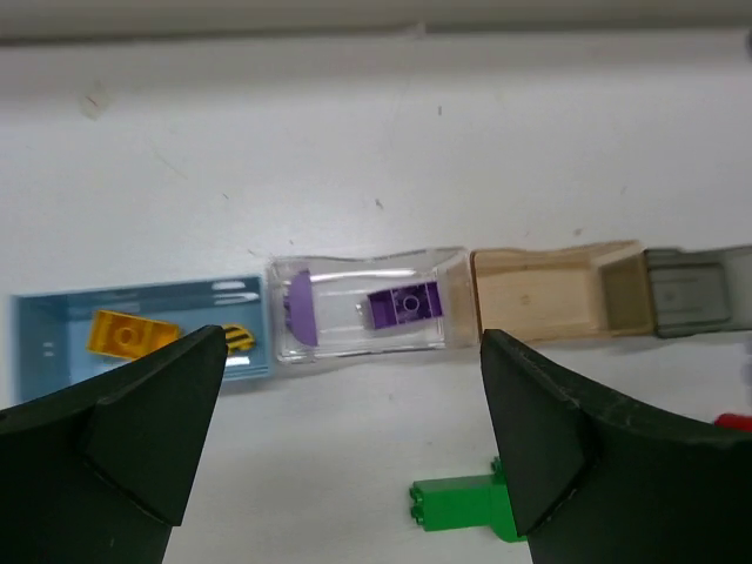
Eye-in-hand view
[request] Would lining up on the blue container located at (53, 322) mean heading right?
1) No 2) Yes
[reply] 1) No
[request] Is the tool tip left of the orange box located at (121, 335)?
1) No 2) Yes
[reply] 1) No
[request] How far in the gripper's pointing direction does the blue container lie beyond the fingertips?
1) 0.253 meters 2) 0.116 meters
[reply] 2) 0.116 meters
